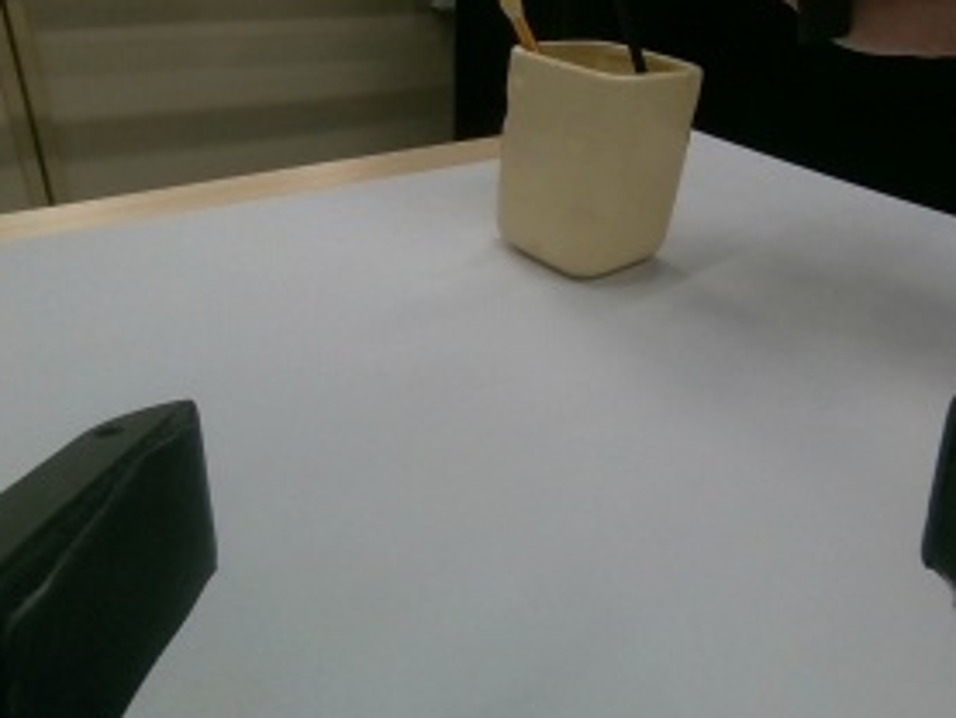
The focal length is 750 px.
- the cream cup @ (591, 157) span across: 4.0 inches
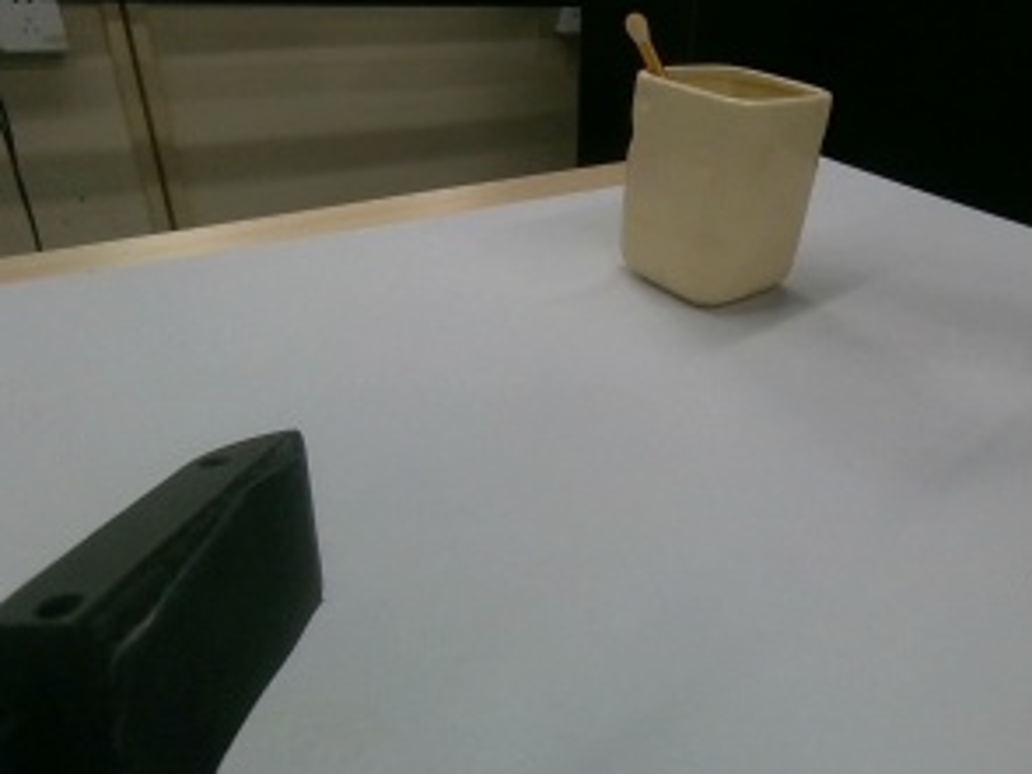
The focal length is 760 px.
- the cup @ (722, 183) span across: 3.8 inches
